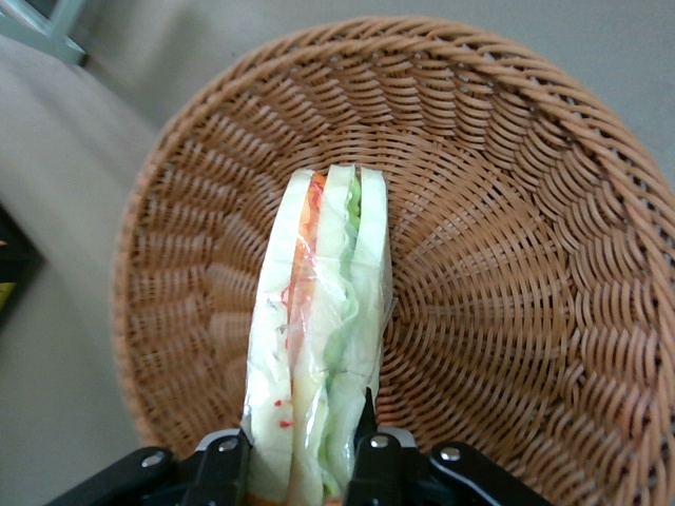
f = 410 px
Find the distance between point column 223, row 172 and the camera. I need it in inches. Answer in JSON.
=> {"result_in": 10}
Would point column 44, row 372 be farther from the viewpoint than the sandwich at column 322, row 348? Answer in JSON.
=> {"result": true}
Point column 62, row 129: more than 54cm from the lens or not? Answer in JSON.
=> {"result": false}
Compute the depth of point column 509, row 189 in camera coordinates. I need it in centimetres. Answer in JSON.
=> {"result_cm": 21}
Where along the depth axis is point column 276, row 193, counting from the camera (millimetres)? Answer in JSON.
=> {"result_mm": 253}
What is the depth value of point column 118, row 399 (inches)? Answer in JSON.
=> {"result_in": 13}
